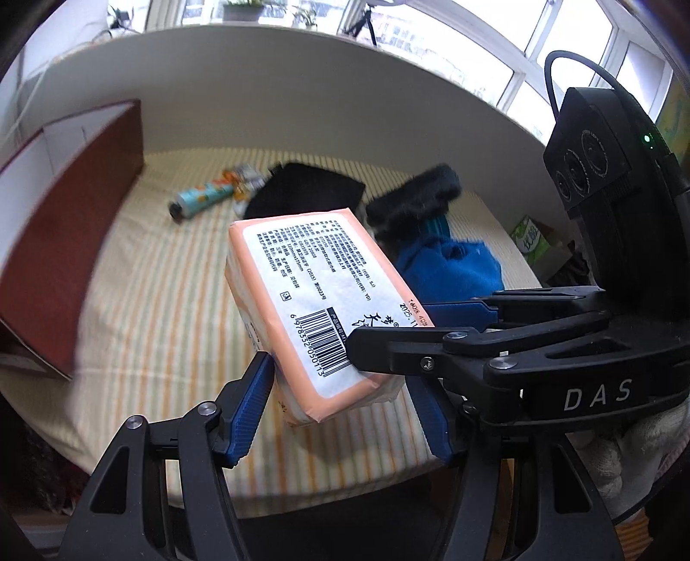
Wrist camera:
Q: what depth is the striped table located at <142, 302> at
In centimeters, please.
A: 16.6 centimetres
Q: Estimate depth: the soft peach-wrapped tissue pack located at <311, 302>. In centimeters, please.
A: 11.9 centimetres
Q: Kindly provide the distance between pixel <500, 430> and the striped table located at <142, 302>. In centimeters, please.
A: 22.6 centimetres
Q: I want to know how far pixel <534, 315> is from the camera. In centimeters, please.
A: 11.3 centimetres
